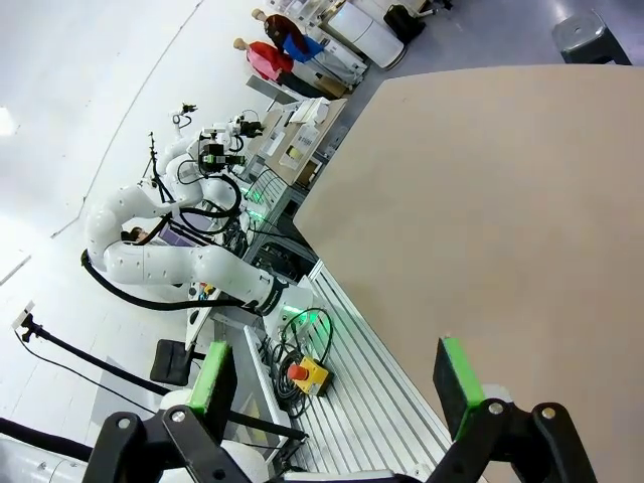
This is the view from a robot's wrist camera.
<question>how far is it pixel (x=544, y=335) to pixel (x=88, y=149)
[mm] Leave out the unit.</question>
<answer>5526</answer>
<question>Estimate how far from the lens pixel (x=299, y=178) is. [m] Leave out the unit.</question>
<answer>2.123</answer>
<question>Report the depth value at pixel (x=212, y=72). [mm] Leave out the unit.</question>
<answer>4604</answer>
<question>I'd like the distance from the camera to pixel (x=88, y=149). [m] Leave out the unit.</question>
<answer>4.286</answer>
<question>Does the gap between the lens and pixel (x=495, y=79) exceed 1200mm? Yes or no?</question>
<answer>no</answer>
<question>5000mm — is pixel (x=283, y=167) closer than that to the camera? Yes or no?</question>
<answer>yes</answer>
